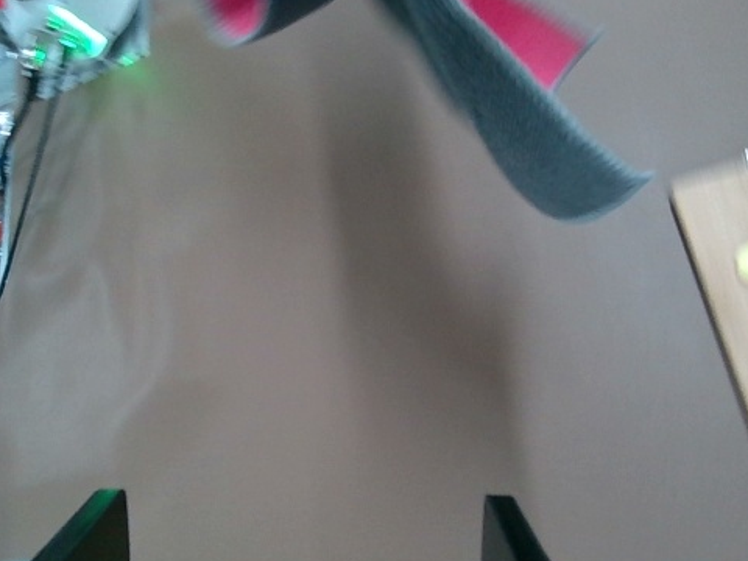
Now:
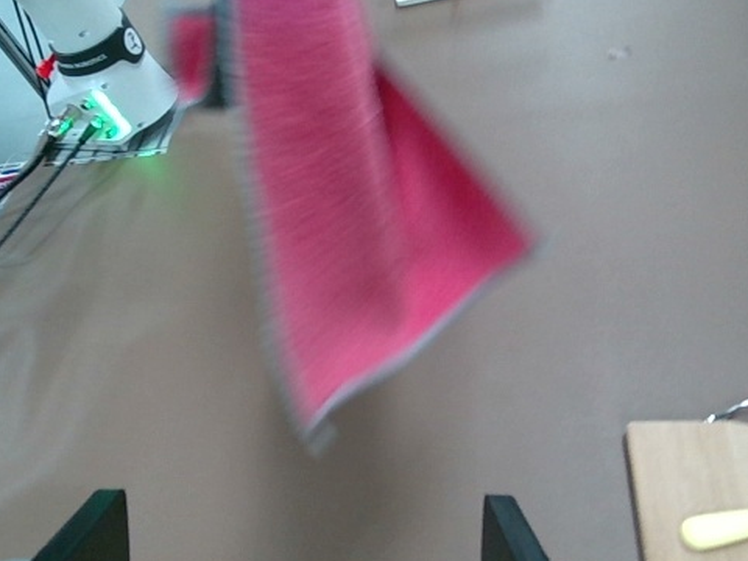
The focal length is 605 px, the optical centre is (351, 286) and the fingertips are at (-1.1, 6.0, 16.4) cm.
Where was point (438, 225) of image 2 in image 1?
[502, 45]
